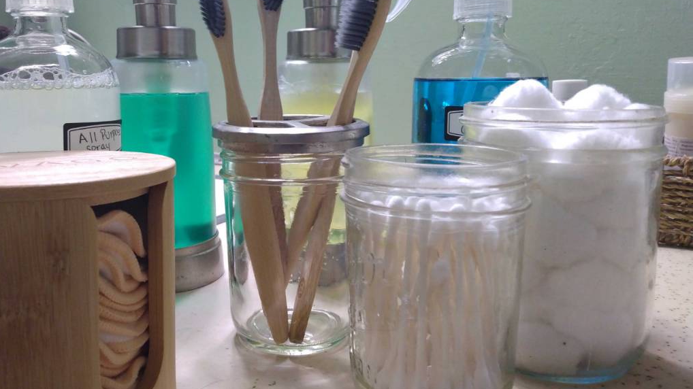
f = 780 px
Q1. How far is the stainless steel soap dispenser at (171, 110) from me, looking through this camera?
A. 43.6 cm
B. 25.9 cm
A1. A.

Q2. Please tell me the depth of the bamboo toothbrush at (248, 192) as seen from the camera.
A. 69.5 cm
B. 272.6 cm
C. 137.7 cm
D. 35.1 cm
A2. D.

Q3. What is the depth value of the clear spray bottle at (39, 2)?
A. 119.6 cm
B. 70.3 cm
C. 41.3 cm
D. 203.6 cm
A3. C.

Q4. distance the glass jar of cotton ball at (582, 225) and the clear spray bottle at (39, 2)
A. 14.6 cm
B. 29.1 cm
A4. B.

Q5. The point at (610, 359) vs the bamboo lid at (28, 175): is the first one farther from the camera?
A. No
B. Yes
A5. B.

